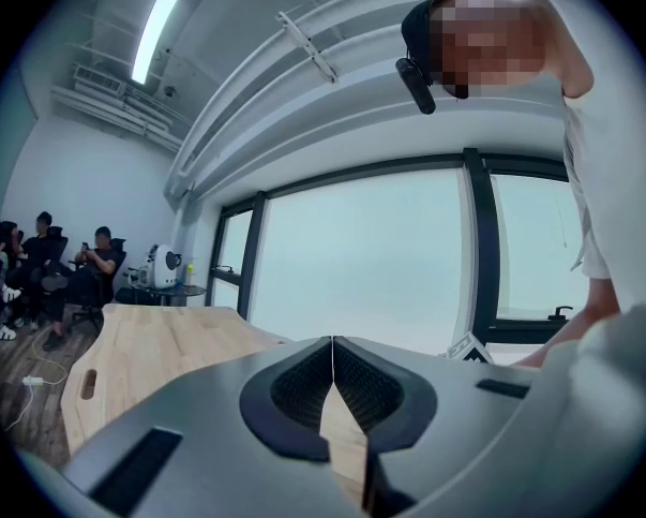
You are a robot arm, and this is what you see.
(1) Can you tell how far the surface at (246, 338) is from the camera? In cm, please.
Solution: Roughly 65.4 cm.
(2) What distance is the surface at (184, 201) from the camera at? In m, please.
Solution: Estimated at 2.090 m.
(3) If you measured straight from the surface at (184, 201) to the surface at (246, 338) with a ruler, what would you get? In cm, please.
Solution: That's roughly 271.8 cm.
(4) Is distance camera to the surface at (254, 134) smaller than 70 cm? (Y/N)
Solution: N
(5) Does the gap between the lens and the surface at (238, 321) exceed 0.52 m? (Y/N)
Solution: Y
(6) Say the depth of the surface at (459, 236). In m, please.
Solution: Around 0.670 m.
